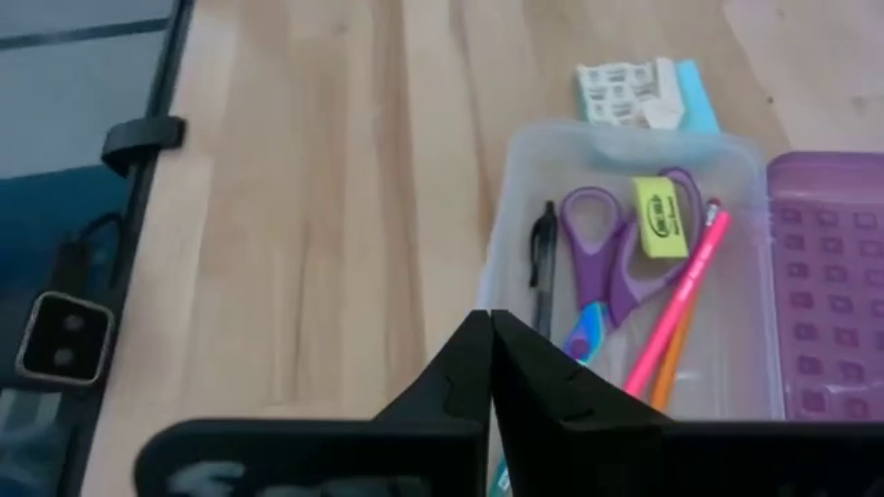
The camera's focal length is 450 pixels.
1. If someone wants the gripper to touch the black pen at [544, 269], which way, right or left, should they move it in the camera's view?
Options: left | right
right
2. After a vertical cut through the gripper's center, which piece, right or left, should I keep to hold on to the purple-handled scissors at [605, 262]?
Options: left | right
right
